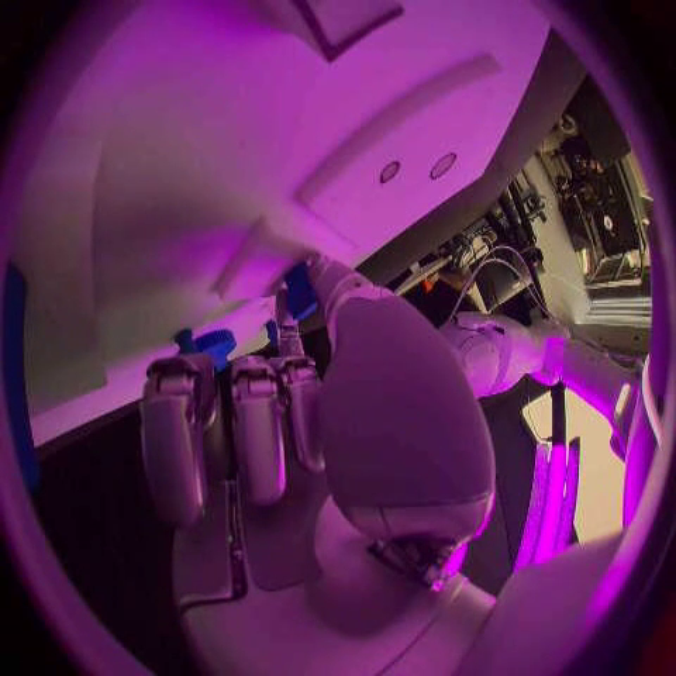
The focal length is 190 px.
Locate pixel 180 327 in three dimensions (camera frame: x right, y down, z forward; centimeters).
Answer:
(-10.4, -0.6, 10.5)

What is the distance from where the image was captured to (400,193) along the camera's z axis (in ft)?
0.356

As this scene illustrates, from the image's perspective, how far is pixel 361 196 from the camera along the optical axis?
91 mm

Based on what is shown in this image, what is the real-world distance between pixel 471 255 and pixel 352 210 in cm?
136.5

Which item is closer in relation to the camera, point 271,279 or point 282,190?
point 282,190

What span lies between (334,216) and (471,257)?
4.566ft

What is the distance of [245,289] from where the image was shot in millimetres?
110

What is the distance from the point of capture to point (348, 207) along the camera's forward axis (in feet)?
0.313

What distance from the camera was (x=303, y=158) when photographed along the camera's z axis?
62mm

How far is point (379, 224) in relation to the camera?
5.49 inches

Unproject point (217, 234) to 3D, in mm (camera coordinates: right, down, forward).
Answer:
(-50, -36, 69)

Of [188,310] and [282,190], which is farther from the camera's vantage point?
[188,310]

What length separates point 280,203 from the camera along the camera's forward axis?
76mm

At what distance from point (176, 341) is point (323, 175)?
13.1 centimetres

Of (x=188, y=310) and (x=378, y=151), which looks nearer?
(x=378, y=151)

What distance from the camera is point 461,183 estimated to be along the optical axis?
0.143m

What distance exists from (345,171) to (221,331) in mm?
142
